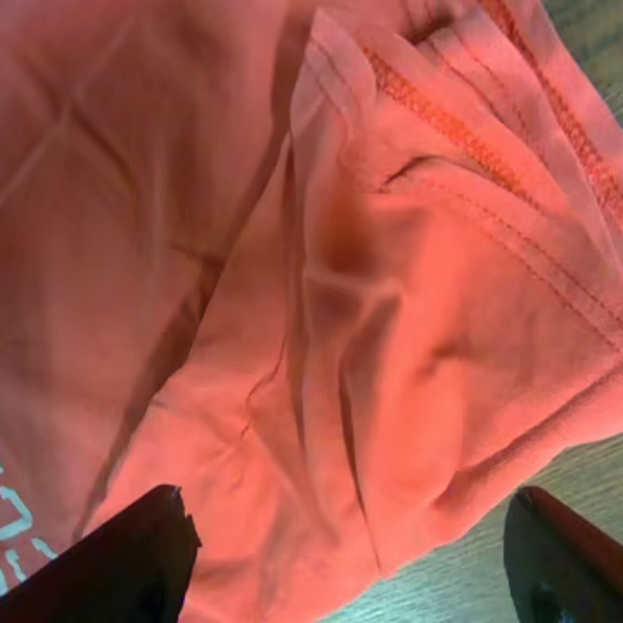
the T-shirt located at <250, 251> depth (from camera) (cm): 20.5
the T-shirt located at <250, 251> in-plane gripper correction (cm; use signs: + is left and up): 3.6, 0.5
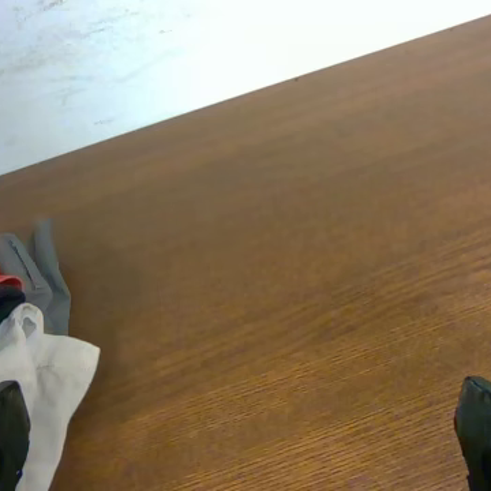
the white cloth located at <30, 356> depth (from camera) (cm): 26.0
